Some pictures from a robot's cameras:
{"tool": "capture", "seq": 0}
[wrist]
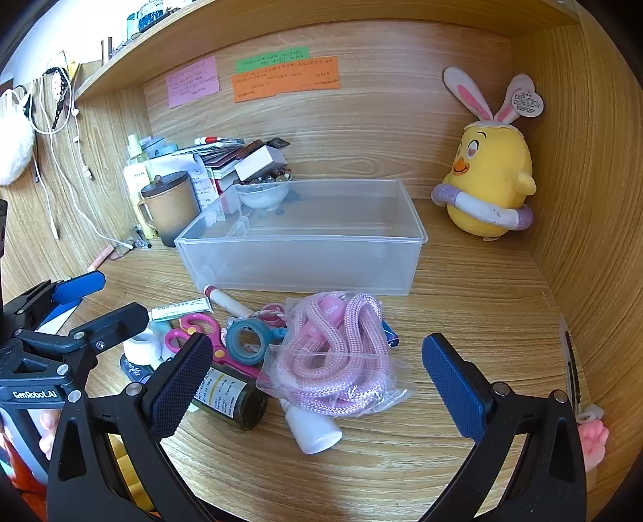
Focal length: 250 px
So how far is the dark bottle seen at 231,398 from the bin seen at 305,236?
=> 14.7 centimetres
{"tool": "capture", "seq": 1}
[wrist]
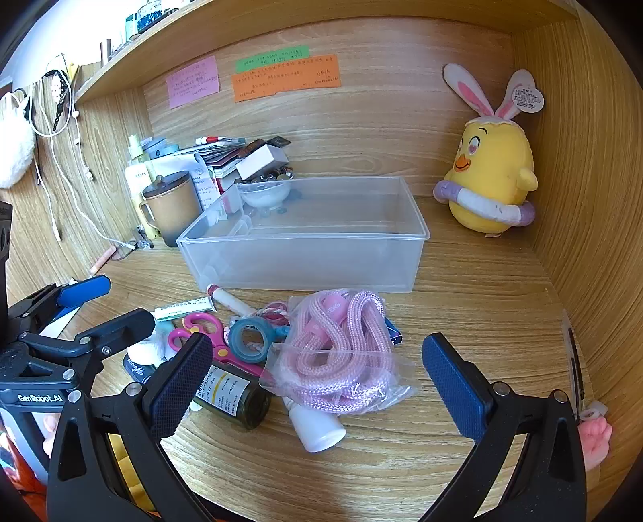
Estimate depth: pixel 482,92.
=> 24.6 centimetres
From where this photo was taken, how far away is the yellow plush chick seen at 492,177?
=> 23.9 centimetres
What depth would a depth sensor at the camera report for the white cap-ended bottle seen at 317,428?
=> 13.1 centimetres
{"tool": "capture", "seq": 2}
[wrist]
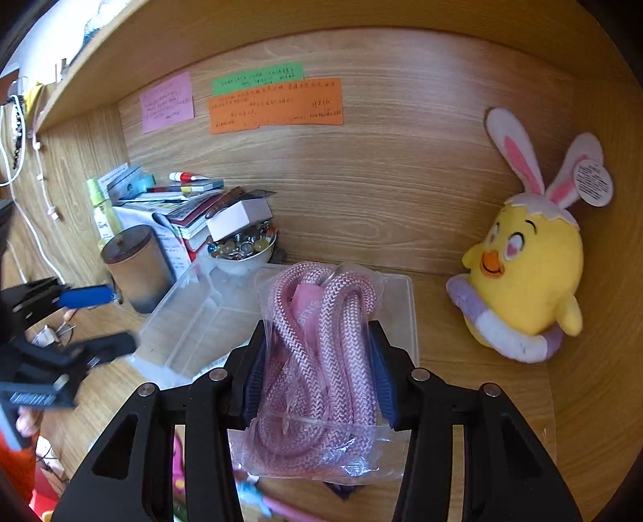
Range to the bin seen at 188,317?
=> 28.1 centimetres
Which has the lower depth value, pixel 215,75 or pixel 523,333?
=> pixel 523,333
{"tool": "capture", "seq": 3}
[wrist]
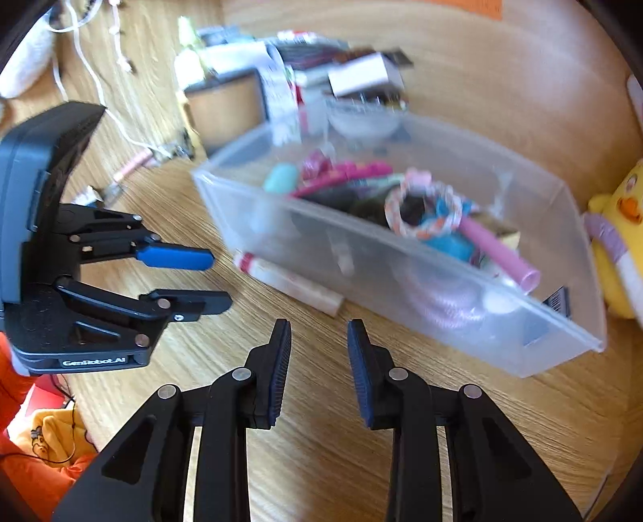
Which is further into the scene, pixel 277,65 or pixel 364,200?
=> pixel 277,65
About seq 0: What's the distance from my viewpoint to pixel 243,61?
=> 33.4 centimetres
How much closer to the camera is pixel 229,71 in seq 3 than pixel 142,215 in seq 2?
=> 6.4 centimetres
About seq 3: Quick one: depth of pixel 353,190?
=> 16.7 centimetres
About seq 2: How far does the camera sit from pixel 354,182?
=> 31.9 centimetres
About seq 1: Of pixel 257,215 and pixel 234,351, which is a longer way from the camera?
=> pixel 257,215
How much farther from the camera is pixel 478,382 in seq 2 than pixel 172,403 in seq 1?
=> 14.4 centimetres
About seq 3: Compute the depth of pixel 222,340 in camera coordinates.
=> 15.2 centimetres
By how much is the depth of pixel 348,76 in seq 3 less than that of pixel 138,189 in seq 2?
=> 15.5 centimetres
